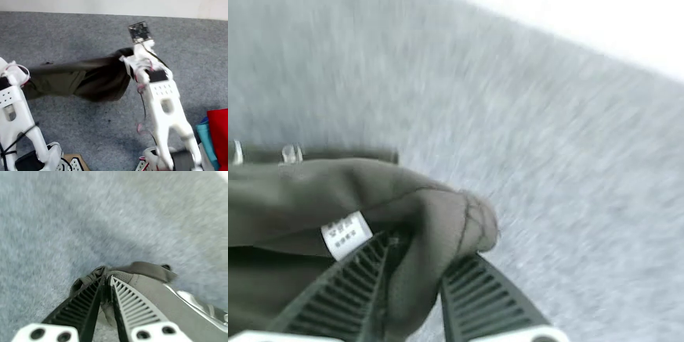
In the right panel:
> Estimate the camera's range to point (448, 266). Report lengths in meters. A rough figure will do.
~0.11 meters
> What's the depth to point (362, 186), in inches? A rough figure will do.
~5 inches
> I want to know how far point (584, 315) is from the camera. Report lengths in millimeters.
~251 millimeters
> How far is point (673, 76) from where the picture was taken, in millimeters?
~351 millimeters
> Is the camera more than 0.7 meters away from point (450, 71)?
No
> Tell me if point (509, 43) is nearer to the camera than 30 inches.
Yes
